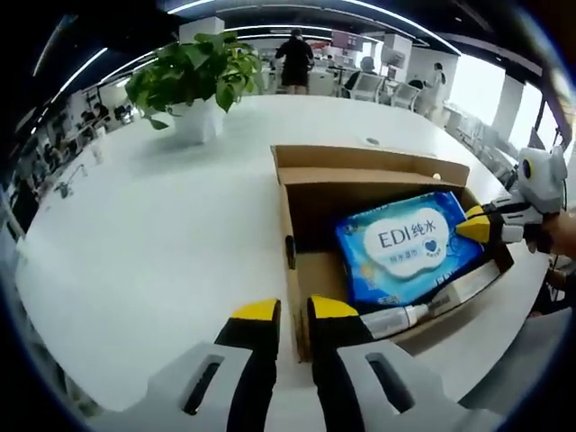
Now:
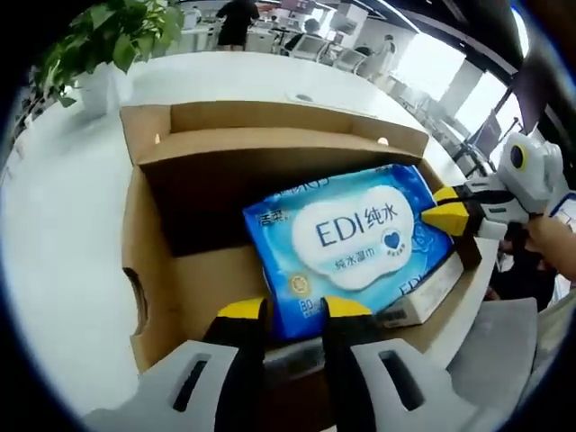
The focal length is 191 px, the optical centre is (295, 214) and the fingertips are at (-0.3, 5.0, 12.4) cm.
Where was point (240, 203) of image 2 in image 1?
[332, 220]
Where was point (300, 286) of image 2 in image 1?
[367, 273]
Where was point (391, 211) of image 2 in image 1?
[431, 226]
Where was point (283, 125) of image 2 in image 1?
[361, 166]
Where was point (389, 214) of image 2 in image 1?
[429, 228]
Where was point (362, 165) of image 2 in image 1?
[413, 193]
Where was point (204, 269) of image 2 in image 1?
[307, 263]
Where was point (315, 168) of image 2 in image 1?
[382, 196]
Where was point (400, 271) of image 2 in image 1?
[437, 268]
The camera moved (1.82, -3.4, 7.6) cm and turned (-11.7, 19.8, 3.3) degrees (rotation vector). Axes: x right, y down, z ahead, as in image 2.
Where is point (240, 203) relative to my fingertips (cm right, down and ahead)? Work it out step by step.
Same point in image 1: (332, 220)
Lens distortion: too large to triangulate
Depth: about 14.7 cm
Right of the camera = (x - centre x) * depth / focal length = (240 - 295) * 14.7 / 191 = -4.2 cm
Down from the camera = (y - centre y) * depth / focal length = (203 - 214) * 14.7 / 191 = -0.8 cm
From the fingertips = (right, down, depth) - fingertips = (-4.2, -0.8, 14.7) - (-0.3, 5.0, 12.4) = (-3.9, -5.8, 2.3) cm
Between the fingers? no
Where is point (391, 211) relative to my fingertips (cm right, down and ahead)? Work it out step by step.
Same point in image 1: (431, 226)
Lens distortion: too large to triangulate
Depth: about 14.8 cm
Right of the camera: about 8.2 cm
Down from the camera: about -0.2 cm
From the fingertips = (right, down, depth) - fingertips = (8.2, -0.2, 14.8) - (-0.3, 5.0, 12.4) = (8.5, -5.2, 2.4) cm
Between the fingers? no
